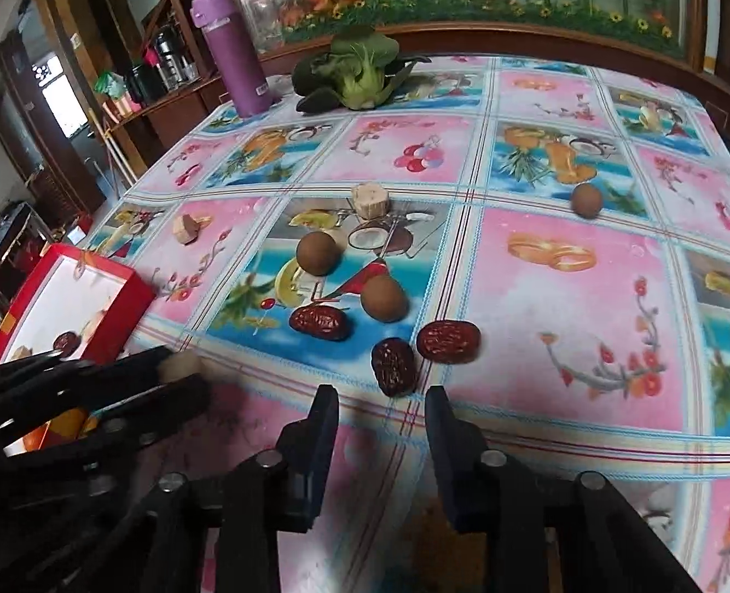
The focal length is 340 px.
Q1. What's the 3D distance point (x=409, y=565) to point (x=197, y=122) in centimeters?
A1. 165.4

Q2. Let me check the distance from point (x=470, y=301) to point (x=353, y=564). [centimeters]
A2. 13.3

Q3. Does the camera see point (x=128, y=380) at a greater distance than point (x=353, y=564)? Reply YES or NO.
A3. YES

Q4. Tell me the distance between point (x=128, y=380) and point (x=502, y=428). [centimeters]
A4. 16.4

Q5. Determine the additional camera distance of point (x=446, y=130) over point (x=409, y=565). [centimeters]
A5. 18.0

Q6. Which is further into the scene, point (x=470, y=301) or point (x=197, y=122)?
A6. point (x=197, y=122)

Q7. Point (x=502, y=428) — depth in centimeters?
A7. 12.2

